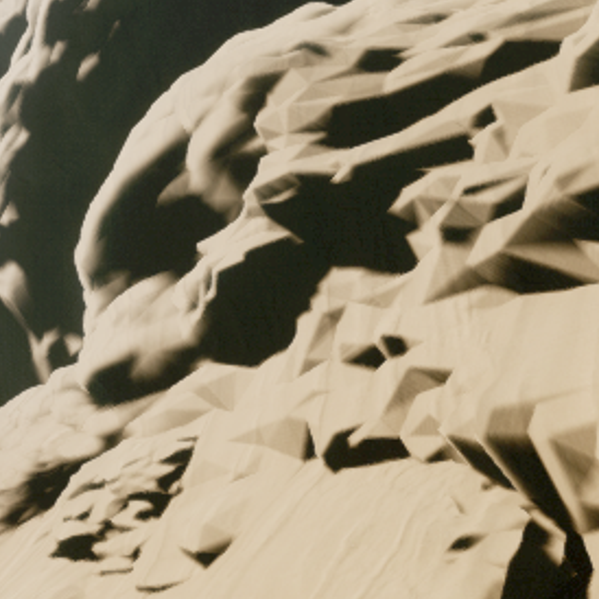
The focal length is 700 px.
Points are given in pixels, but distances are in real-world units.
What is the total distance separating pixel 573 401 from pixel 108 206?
18.6 m

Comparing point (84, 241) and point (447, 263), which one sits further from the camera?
point (84, 241)

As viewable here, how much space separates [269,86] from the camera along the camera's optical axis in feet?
65.7

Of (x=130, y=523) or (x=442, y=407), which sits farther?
(x=130, y=523)

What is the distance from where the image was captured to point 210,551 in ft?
50.1

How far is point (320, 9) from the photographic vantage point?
1001 inches

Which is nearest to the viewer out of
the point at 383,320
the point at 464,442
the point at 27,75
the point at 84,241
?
the point at 464,442

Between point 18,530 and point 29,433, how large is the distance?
13.1 feet

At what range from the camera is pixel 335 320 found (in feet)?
55.8

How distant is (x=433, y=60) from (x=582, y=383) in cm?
1008

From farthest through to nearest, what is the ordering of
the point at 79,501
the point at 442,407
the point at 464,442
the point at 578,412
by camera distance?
the point at 79,501 → the point at 442,407 → the point at 464,442 → the point at 578,412

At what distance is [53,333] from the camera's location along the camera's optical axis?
129 feet

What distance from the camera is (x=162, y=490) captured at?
1863 centimetres

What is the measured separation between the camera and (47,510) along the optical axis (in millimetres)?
22531

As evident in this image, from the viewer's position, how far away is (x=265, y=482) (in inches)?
636

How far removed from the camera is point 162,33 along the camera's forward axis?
3780 centimetres

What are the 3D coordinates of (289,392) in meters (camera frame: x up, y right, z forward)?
(-2.16, -0.31, 17.08)

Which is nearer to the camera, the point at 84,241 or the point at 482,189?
the point at 482,189

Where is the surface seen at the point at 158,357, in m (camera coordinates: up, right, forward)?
(-1.77, -4.56, 22.18)

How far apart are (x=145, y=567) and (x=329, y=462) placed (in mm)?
4980

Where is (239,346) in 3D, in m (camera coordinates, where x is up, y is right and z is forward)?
(-1.29, -1.81, 20.30)

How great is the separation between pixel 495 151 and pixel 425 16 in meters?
7.06

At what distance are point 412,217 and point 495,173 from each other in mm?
2266
